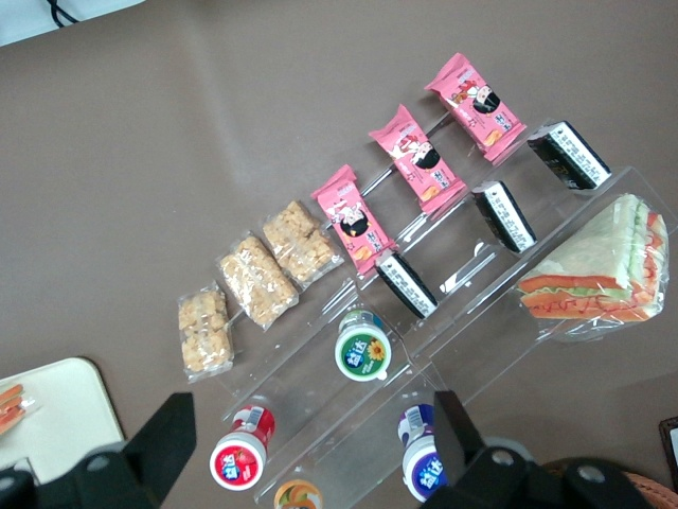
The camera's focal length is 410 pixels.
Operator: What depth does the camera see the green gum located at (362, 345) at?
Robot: 39.9 cm
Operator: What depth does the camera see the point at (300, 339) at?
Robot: 57.4 cm
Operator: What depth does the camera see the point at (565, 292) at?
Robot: 35.3 cm
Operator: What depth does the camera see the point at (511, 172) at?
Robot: 54.1 cm
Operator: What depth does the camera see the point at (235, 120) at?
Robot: 55.1 cm
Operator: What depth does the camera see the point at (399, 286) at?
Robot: 42.0 cm
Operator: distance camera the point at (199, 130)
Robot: 55.4 cm
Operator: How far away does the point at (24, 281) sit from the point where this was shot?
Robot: 58.5 cm
